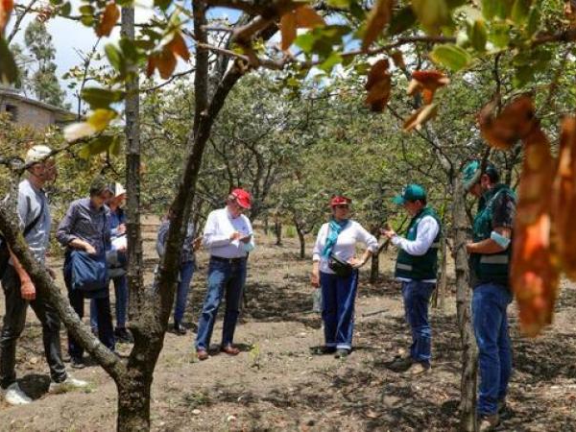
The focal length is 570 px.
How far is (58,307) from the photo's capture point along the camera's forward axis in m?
2.21

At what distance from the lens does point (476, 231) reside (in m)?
4.12

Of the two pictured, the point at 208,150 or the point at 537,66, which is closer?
the point at 537,66

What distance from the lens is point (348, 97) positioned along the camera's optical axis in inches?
275

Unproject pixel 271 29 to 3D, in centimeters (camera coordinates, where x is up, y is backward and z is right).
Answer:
(61, -188, -5)

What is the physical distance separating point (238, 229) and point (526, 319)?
5934 millimetres

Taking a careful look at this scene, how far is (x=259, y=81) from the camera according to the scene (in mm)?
9480

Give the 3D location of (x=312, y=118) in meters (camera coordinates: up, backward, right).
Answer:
(1.75, -10.23, 0.44)

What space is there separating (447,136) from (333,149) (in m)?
6.41

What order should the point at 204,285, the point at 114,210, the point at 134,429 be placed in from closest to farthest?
the point at 134,429 < the point at 114,210 < the point at 204,285

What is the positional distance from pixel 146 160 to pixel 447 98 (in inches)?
279

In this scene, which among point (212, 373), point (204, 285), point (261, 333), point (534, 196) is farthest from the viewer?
point (204, 285)

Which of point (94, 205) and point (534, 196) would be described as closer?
point (534, 196)

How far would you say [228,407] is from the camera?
471 centimetres

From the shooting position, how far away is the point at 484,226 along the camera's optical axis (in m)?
4.04

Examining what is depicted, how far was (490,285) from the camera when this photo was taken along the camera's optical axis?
401cm

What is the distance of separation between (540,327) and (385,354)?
20.6ft

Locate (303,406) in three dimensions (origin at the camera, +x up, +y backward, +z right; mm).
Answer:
(-1605, -4807, 134)

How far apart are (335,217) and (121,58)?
5.79 metres

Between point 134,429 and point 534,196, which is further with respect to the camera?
point 134,429

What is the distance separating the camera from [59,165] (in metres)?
9.53

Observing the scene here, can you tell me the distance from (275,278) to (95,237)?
8600 millimetres

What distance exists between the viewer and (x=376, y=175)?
39.9 ft
